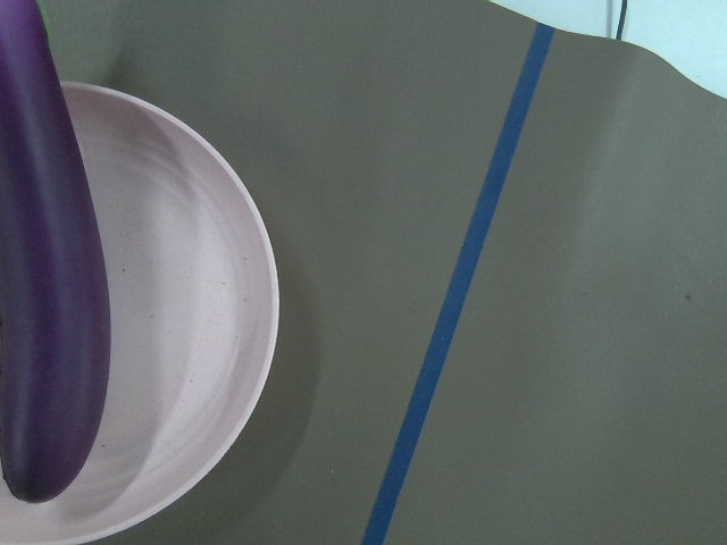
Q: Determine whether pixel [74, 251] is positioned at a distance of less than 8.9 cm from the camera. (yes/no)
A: No
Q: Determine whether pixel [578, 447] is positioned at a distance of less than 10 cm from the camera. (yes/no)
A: No
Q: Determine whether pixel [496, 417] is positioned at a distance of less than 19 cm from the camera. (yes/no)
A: No
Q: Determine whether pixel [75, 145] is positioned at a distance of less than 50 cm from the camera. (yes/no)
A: Yes
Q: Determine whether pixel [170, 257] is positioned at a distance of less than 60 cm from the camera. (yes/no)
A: Yes
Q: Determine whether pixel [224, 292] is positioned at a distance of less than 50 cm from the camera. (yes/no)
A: Yes
